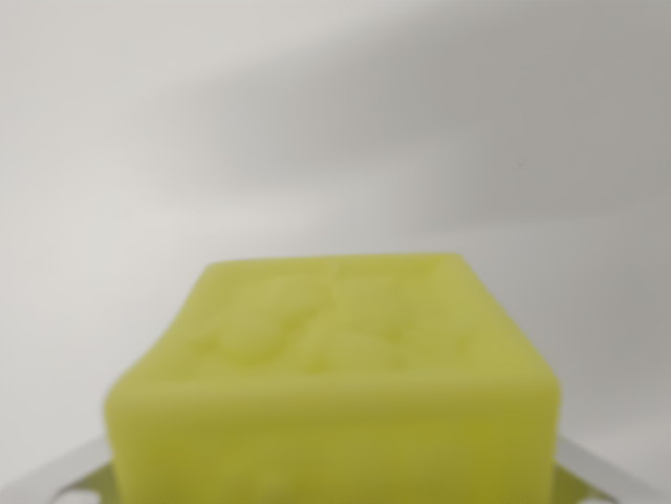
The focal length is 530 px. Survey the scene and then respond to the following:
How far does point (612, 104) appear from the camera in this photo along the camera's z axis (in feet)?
0.684

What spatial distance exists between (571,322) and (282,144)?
0.482 ft

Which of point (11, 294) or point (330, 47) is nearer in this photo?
point (330, 47)

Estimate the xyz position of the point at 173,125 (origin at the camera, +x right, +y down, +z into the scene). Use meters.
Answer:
(-0.067, -0.051, 0.211)

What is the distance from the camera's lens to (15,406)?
0.250 m

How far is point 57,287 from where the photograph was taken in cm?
23.2

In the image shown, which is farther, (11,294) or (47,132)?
(11,294)

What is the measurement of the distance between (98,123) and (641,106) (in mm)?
213

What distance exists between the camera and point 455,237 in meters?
0.224

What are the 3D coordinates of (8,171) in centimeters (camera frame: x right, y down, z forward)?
(-13.6, -3.3, 21.8)

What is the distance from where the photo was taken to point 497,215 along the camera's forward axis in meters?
0.221

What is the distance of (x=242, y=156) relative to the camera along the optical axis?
21.4 centimetres

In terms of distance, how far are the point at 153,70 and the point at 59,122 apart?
0.044 m

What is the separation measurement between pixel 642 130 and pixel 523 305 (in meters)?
0.084

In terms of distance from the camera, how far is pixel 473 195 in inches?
8.62

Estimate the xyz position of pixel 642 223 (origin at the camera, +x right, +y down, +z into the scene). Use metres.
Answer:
(0.124, -0.013, 0.222)

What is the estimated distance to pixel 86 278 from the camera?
0.230 metres

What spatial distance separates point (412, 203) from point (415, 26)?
0.067 metres

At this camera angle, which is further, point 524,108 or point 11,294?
point 11,294

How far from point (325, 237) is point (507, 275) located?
0.263 ft

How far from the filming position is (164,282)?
0.230m
